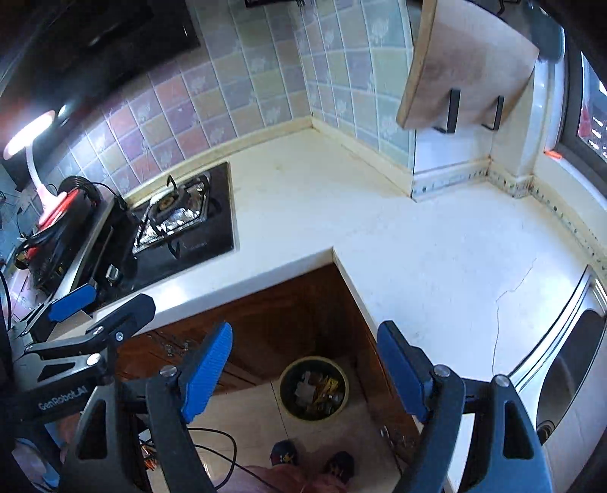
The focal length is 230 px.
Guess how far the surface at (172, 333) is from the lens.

about 41.2 cm

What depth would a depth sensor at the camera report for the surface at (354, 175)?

about 45.8 cm

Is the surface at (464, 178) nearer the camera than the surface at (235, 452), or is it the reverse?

the surface at (464, 178)

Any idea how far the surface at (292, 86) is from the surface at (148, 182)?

about 58.0 cm

